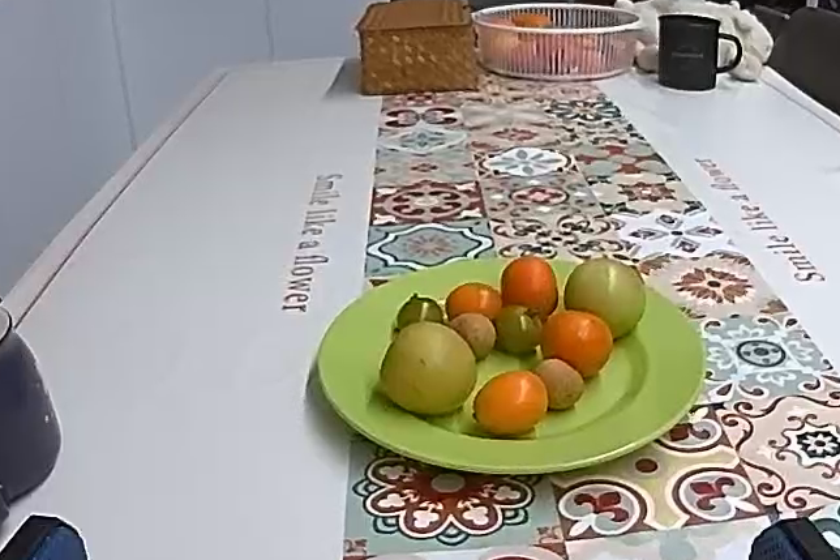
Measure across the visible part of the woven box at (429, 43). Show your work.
Actual span ≈ 15.3 cm
Edge pixels: (361, 48), (475, 41)
Span in the image = √((475 − 361)² + (48 − 41)²) = 114 px
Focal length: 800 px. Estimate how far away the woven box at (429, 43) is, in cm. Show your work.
Distance = focal length × actual span ÷ span in the image = 800 × 15.3 ÷ 114 = 107.4 cm
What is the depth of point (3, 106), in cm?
140.3
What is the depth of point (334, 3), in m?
2.03
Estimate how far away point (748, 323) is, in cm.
49.7
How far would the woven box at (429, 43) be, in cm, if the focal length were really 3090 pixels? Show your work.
Distance = focal length × actual span ÷ span in the image = 3090 × 15.3 ÷ 114 = 414.7 cm
